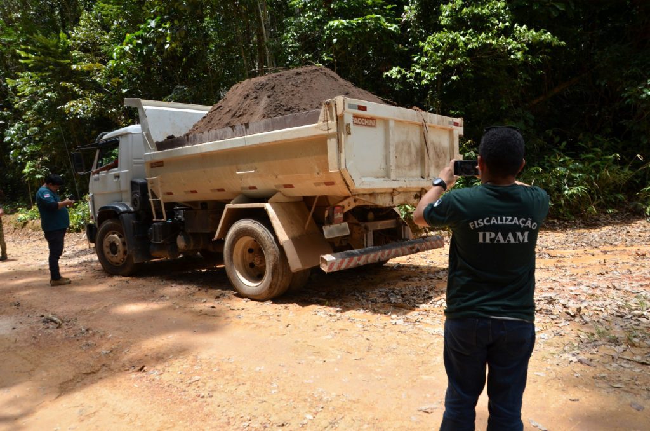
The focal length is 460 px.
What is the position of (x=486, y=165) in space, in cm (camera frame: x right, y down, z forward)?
(72, -22, 207)

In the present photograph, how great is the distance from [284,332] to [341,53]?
344 inches

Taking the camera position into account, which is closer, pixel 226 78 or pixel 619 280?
pixel 619 280

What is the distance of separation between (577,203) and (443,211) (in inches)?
362

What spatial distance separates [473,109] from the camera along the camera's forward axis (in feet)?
36.3

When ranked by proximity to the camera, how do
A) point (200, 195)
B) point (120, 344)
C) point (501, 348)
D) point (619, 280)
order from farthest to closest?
point (200, 195) > point (619, 280) > point (120, 344) > point (501, 348)

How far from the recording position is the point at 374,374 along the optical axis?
11.7 ft

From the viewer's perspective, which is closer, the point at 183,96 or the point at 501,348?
the point at 501,348

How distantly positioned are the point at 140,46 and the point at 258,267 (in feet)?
29.7

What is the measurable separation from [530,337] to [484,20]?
9.97m

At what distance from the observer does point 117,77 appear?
13648mm

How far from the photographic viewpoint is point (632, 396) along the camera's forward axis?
3037 millimetres

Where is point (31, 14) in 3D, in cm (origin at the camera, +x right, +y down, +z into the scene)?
(-1143, -779, 1800)

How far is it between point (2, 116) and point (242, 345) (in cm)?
2174

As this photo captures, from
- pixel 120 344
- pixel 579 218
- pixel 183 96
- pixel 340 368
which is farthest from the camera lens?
pixel 183 96

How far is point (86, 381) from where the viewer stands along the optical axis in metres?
3.66

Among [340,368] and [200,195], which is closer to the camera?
[340,368]

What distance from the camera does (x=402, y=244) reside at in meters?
5.88

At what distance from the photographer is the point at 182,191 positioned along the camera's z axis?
6.76 m

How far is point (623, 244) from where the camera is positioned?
8008 millimetres

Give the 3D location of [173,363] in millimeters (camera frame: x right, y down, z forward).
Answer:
(-1284, 1252, 3922)

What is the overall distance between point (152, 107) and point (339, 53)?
5.94m

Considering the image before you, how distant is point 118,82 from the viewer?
13797 millimetres
